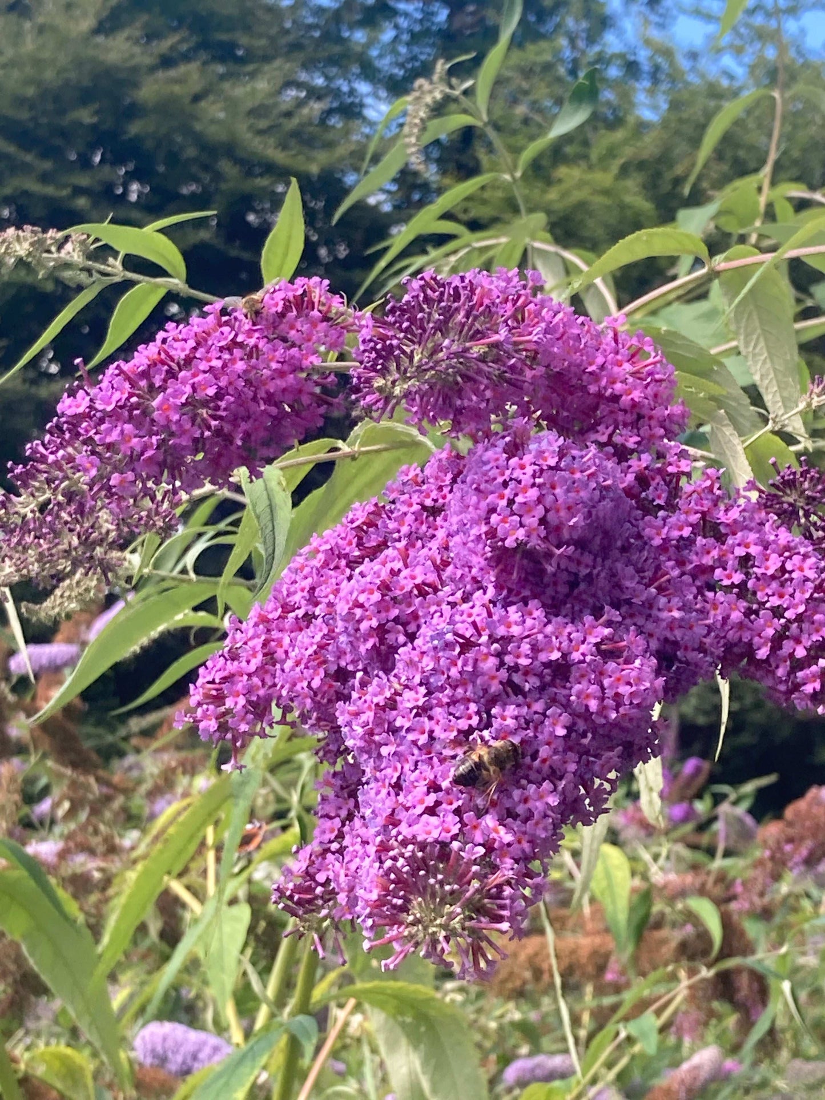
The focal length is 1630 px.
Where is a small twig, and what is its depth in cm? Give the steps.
Position in the image: (559, 991)
Endpoints: (541, 903), (579, 1077)
Span in the image = √((579 − 541)² + (1077 − 903)²) = 178 px
Actual span ≈ 4.9 cm
Distance = focal length × actual span / span in the image = 1630 × 4.9 / 178 = 44.9 cm
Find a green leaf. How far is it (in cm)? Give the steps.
Position in the image: (157, 870)
Endpoints: (96, 974), (225, 776)
Span in the image = √((225 − 96)² + (974 − 776)²) = 236 px
Actual span ≈ 5.9 cm
Distance = focal length × actual span / span in the image = 1630 × 5.9 / 236 = 40.8 cm
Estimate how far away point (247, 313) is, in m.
0.33
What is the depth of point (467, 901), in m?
0.27
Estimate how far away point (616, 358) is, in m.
0.32
